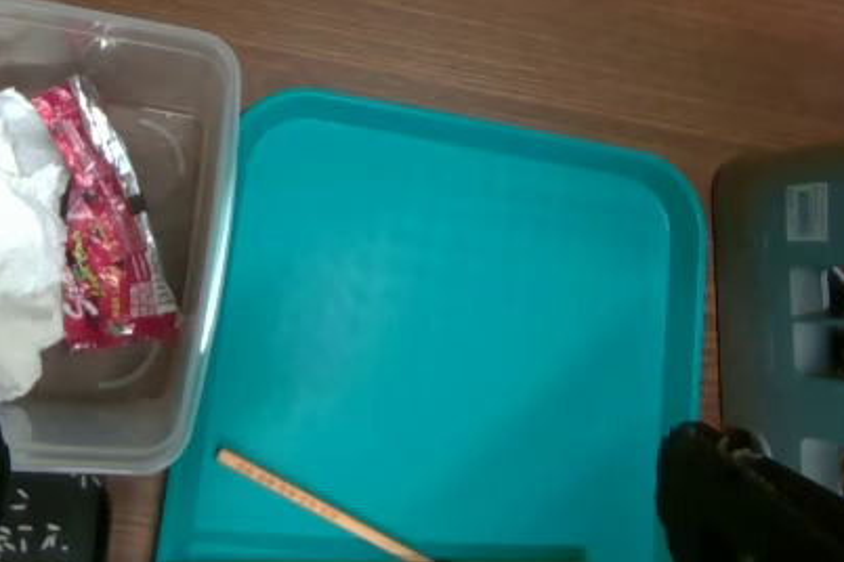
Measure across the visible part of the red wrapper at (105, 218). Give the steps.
Actual size ≈ 13.2 cm
Endpoints: (85, 85), (124, 342)
Size in pixels = √((124 − 85)² + (342 − 85)²) = 260 px
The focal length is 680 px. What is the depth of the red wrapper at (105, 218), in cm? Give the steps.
Distance = focal length × actual size ÷ size in pixels = 680 × 13.2 ÷ 260 = 34.5 cm
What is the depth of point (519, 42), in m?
0.439
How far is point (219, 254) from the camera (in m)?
0.287
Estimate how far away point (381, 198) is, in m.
0.402
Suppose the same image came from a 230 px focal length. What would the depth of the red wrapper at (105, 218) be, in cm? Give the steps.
Distance = focal length × actual size ÷ size in pixels = 230 × 13.2 ÷ 260 = 11.7 cm
